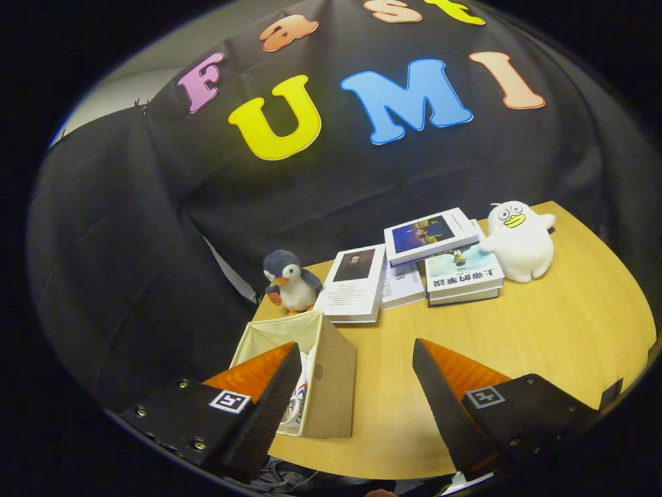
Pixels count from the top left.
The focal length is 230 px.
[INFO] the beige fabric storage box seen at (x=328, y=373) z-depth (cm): 32.2
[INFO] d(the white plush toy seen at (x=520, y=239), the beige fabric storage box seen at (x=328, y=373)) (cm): 47.8
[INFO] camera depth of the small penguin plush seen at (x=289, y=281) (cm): 60.1
